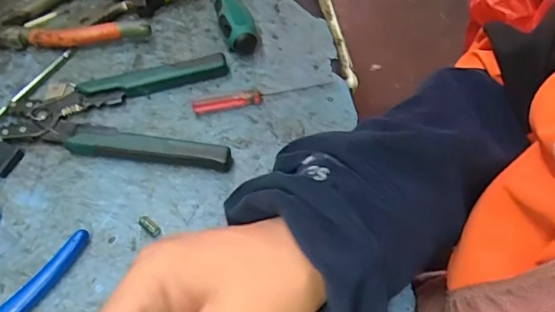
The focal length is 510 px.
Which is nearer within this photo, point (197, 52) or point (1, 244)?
point (1, 244)

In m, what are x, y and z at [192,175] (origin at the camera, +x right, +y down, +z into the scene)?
(-0.065, 0.015, 0.390)

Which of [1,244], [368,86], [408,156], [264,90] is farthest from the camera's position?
[368,86]

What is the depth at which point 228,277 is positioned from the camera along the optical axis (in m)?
0.24

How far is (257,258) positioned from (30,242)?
0.664ft

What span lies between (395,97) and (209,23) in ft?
3.87

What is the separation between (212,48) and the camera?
1.530ft

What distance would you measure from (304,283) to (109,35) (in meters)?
0.31

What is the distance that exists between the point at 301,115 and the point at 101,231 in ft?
0.59

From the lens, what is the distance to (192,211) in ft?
1.22

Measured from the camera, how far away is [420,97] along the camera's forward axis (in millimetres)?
334

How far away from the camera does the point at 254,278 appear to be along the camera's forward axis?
23.9cm

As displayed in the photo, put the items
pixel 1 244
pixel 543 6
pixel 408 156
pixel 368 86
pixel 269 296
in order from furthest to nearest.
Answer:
pixel 368 86 → pixel 543 6 → pixel 1 244 → pixel 408 156 → pixel 269 296

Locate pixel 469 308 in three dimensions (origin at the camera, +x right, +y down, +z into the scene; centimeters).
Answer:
(9.5, 7.6, 25.1)

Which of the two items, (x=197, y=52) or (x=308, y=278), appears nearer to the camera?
(x=308, y=278)

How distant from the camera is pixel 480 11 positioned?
4.413ft

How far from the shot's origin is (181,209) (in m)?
0.37

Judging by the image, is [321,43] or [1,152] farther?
[321,43]

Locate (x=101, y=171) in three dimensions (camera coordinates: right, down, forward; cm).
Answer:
(-13.7, 1.2, 39.2)

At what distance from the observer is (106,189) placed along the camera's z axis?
0.38 meters

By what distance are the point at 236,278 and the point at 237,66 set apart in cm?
25.3

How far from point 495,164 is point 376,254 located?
105 mm

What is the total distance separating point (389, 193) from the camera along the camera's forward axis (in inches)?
10.48
